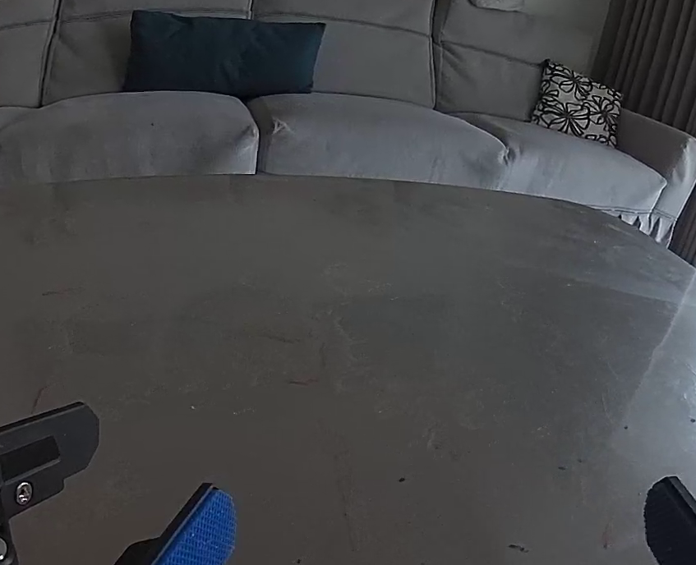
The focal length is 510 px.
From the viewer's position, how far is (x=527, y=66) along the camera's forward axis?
6.274 ft

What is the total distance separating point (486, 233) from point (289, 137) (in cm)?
75.4

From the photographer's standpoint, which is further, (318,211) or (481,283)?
(318,211)

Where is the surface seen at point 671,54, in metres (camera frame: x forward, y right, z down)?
(1.822, 1.423, -1.133)

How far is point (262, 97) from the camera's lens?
58.98 inches

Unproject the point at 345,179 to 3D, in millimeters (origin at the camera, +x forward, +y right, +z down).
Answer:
(721, -6, -149)

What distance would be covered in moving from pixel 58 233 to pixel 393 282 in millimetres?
360

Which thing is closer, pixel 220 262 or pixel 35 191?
pixel 220 262

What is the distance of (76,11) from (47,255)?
1443mm

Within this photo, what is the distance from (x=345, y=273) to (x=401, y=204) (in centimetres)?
23.1

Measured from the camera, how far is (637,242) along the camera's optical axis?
0.695 metres

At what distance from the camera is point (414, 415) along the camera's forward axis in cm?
29.6

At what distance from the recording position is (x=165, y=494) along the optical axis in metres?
0.223

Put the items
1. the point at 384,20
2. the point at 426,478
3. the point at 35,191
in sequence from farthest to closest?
the point at 384,20, the point at 35,191, the point at 426,478

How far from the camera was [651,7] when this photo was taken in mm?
1889

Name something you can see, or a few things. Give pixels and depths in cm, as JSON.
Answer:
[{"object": "teal cushion", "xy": [223, 52], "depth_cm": 143.0}, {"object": "grey table", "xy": [357, 271], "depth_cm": 46.2}, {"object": "light grey fabric sofa", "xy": [244, 128], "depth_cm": 118.8}]

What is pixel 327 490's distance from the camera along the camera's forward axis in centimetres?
23.8

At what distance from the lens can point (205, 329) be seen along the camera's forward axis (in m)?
0.354
